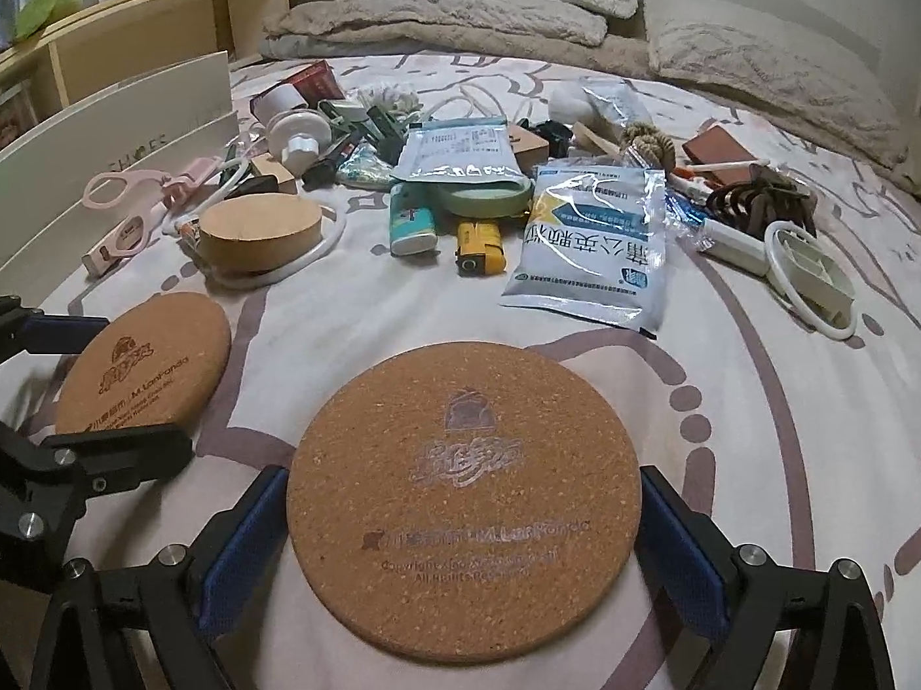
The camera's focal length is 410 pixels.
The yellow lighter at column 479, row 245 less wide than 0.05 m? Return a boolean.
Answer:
True
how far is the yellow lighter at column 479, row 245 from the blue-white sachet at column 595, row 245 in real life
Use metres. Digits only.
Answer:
0.051
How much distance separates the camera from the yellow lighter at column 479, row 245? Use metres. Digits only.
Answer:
0.176
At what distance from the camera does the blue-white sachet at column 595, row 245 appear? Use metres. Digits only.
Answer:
0.164
